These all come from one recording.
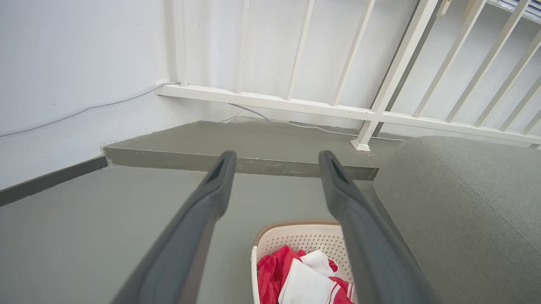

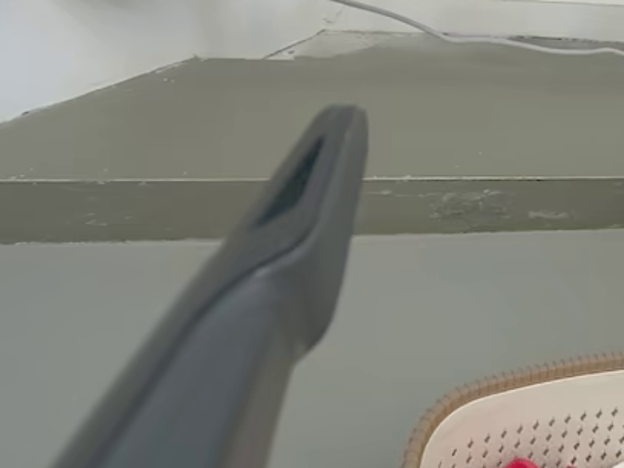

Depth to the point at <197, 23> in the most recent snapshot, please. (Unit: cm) Looks like 95.5 cm.
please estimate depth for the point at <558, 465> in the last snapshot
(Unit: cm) The point at <558, 465> in the last snapshot sits about 54.3 cm away.
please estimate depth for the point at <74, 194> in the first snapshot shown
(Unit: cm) Depth: 59.4 cm.
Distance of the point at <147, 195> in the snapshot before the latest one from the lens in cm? The camera is 64.1 cm from the point at <147, 195> in the snapshot before the latest one.
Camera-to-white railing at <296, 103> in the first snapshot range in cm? Around 79.9 cm.
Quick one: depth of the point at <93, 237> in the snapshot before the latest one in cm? I'd estimate 50.7 cm.
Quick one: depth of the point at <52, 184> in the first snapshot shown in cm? The camera is 59.9 cm from the point at <52, 184> in the first snapshot shown.
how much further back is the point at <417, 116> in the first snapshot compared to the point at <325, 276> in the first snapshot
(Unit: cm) About 41.3 cm further away.
